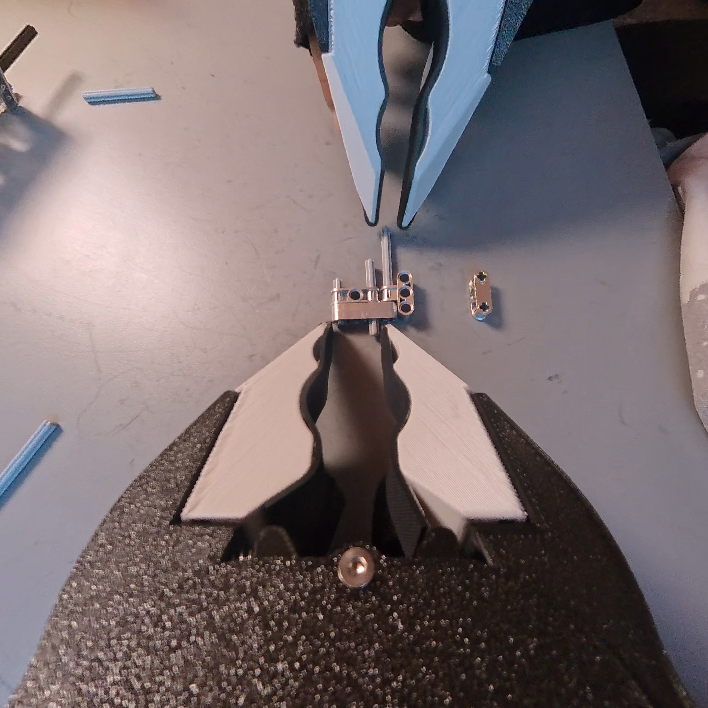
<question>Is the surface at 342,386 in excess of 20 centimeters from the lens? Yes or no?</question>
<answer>No</answer>
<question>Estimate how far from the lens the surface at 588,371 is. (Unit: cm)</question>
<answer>15.0 centimeters</answer>
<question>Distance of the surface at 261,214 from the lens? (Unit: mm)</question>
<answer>176 millimeters</answer>
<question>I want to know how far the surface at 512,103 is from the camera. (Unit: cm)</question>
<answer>19.9 centimeters</answer>
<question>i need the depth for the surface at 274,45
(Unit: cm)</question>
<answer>21.2 centimeters</answer>
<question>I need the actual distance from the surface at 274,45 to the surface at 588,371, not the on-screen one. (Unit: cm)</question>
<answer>26.8 centimeters</answer>
